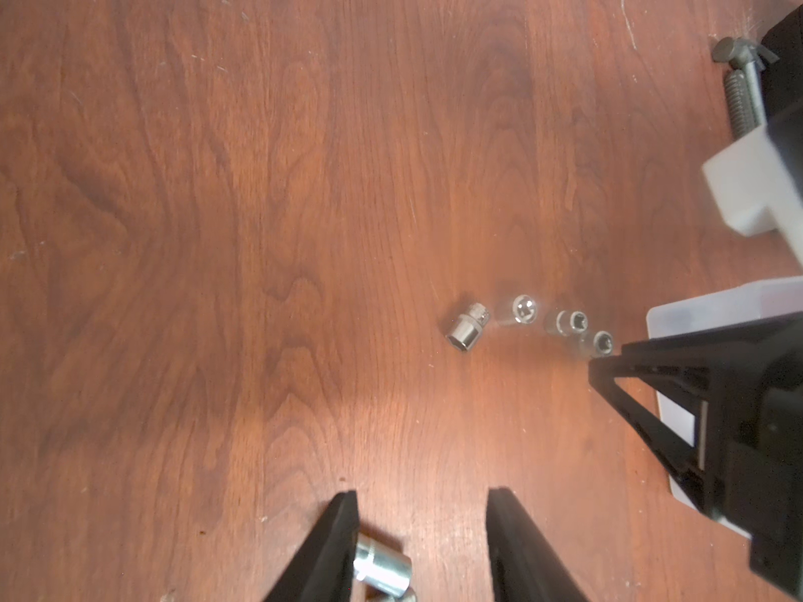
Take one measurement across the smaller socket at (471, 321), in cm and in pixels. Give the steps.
Real size ≈ 2.8 cm
Edges: (456, 347), (482, 304)
Apparent size = √((482 - 456)² + (347 - 304)²) = 50 px
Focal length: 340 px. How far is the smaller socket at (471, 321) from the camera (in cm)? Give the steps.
Depth = focal length · real size / apparent size = 340 · 2.8 / 50 = 19.0 cm
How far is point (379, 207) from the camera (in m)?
0.196
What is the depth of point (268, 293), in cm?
17.2
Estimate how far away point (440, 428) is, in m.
0.195
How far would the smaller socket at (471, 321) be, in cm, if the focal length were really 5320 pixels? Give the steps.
Depth = focal length · real size / apparent size = 5320 · 2.8 / 50 = 297.9 cm
